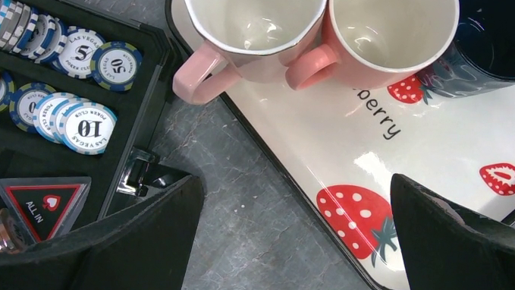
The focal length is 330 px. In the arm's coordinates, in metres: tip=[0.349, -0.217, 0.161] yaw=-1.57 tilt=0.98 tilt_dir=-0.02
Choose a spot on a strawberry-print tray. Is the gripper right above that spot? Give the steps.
Strawberry-print tray: at (491, 148)
Where the gripper would land: (291, 179)
Error right in the image ≈ 0.186 m
Error up in the image ≈ 0.027 m
Image right, in the arm's axes = (cos(yaw), sin(yaw)) = (cos(-1.57), sin(-1.57)) = (0.001, -1.000)
Image up, in the arm's axes = (-sin(yaw), cos(yaw)) = (1.000, 0.001)
Move = error right × image right + error up × image up = 0.186 × (0.001, -1.000) + 0.027 × (1.000, 0.001) = (0.027, -0.186) m
Target = tip + move = (0.349, -0.217) + (0.027, -0.186) = (0.376, -0.403) m
Length of the move = √(0.027² + (-0.186)²) = 0.188 m
Lined up (within 0.02 m)? 0.188 ≥ 0.02, so no
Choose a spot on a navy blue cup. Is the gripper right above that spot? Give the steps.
Navy blue cup: at (511, 44)
Where the gripper would land: (291, 179)
Error right in the image ≈ 0.189 m
Error up in the image ≈ 0.113 m
Image right, in the arm's axes = (cos(yaw), sin(yaw)) = (cos(-1.57), sin(-1.57)) = (0.001, -1.000)
Image up, in the arm's axes = (-sin(yaw), cos(yaw)) = (1.000, 0.001)
Move = error right × image right + error up × image up = 0.189 × (0.001, -1.000) + 0.113 × (1.000, 0.001) = (0.113, -0.189) m
Target = tip + move = (0.349, -0.217) + (0.113, -0.189) = (0.462, -0.406) m
Length of the move = √(0.113² + (-0.189)²) = 0.220 m
Lined up (within 0.02 m)? 0.220 ≥ 0.02, so no
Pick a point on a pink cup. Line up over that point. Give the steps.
Pink cup: at (390, 21)
Where the gripper would land: (291, 179)
Error right in the image ≈ 0.080 m
Error up in the image ≈ 0.126 m
Image right, in the arm's axes = (cos(yaw), sin(yaw)) = (cos(-1.57), sin(-1.57)) = (0.001, -1.000)
Image up, in the arm's axes = (-sin(yaw), cos(yaw)) = (1.000, 0.001)
Move = error right × image right + error up × image up = 0.080 × (0.001, -1.000) + 0.126 × (1.000, 0.001) = (0.126, -0.080) m
Target = tip + move = (0.349, -0.217) + (0.126, -0.080) = (0.475, -0.297) m
Length of the move = √(0.126² + (-0.080)²) = 0.149 m
Lined up before the move (within 0.02 m)? 0.149 ≥ 0.02, so no
